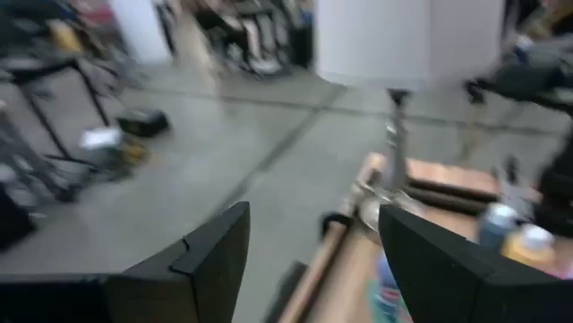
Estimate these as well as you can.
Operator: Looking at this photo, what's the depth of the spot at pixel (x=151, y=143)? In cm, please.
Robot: About 295.6cm
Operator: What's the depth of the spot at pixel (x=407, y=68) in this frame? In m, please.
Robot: About 0.345m
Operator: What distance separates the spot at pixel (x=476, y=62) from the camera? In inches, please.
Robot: About 14.3in
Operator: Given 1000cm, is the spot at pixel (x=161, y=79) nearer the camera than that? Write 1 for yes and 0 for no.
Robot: 1
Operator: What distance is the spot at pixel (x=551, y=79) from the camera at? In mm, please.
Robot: About 238mm
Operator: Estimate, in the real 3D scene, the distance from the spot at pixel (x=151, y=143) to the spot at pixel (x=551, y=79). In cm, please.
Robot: About 316.9cm
